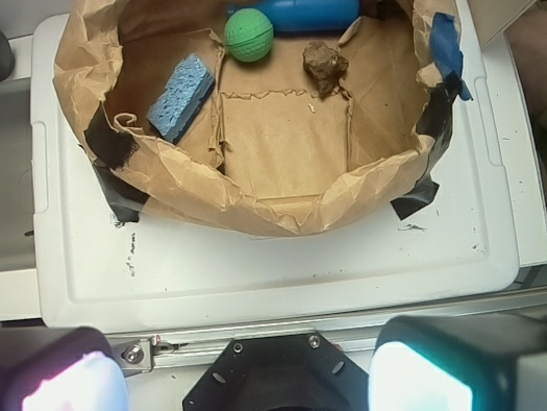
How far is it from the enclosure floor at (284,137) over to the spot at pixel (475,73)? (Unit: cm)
~18.4 centimeters.

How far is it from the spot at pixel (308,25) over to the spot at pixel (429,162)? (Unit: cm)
~17.7 centimeters.

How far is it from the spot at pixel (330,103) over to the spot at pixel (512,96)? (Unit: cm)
~17.1 centimeters.

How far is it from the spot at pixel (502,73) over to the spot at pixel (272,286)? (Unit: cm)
~28.6 centimeters.

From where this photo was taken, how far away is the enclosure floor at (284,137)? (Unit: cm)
~29.3 centimeters.

